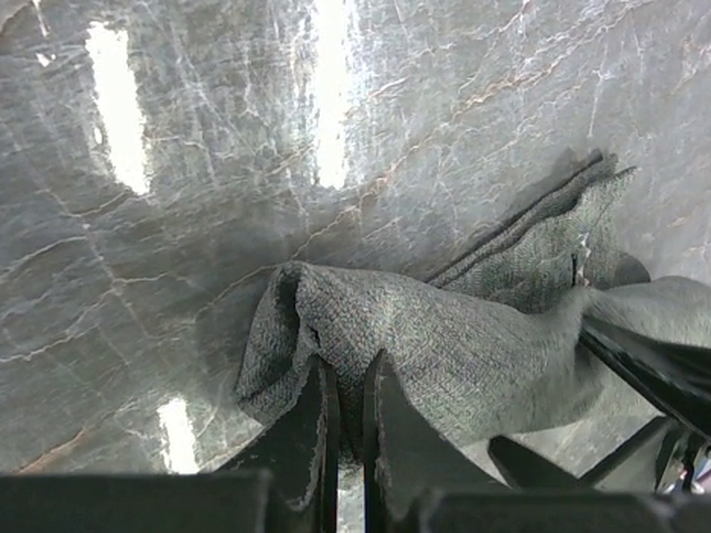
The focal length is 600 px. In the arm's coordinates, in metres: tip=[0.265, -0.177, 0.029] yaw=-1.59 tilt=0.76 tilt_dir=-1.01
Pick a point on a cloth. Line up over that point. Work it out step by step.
Cloth: at (483, 338)
Spot straight below the gripper: (302, 327)
Offset right in the image ≈ 0.047 m
Offset up in the image ≈ -0.010 m
Image right, in the arm's axes = (cos(yaw), sin(yaw)) = (cos(-1.59), sin(-1.59)) = (-0.019, -1.000)
Image up, in the arm's axes = (-sin(yaw), cos(yaw)) = (1.000, -0.019)
Move = offset right × image right + offset up × image up = 0.047 × (-0.019, -1.000) + (-0.010) × (1.000, -0.019) = (-0.011, -0.047) m
Goal = tip + move = (0.265, -0.177) + (-0.011, -0.047) = (0.254, -0.224) m
Length of the move = √((-0.011)² + (-0.047)²) = 0.048 m
Lined up before the move (within 0.02 m)? 0.048 ≥ 0.02, so no
